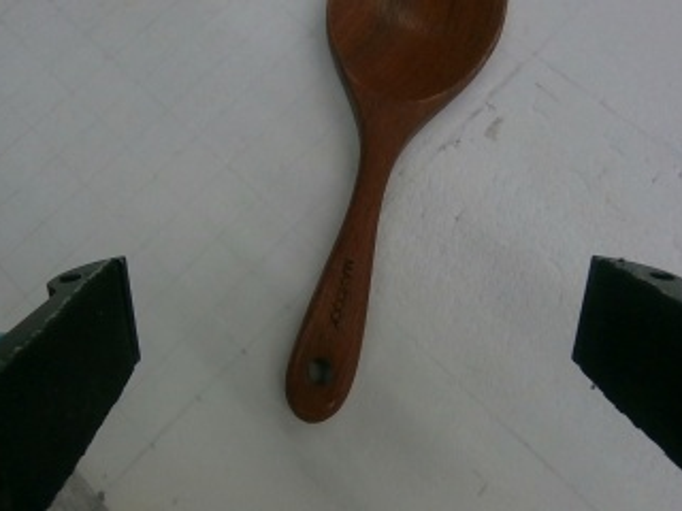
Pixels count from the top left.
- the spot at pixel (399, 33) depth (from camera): 19.1 cm.
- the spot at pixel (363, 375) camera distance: 17.2 cm.
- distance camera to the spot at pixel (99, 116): 19.4 cm.
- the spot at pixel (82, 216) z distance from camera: 18.3 cm.
